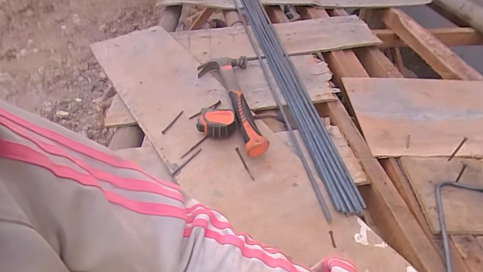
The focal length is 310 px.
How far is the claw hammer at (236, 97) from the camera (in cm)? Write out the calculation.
Edge pixels: (221, 57), (249, 156)
Actual size parallel to the image plane ~ 21.2 cm
Size in the image = sqrt((249 - 221)**2 + (156 - 57)**2) = 103 px
Distance from the camera = focal length * actual size / size in the image = 310 * 21.2 / 103 = 63.8 cm
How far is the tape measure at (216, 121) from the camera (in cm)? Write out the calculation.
Edge pixels: (196, 123), (236, 123)
Actual size parallel to the image plane ~ 7.3 cm
Size in the image = 236 - 196 = 40 px
Distance from the camera = focal length * actual size / size in the image = 310 * 7.3 / 40 = 56.6 cm
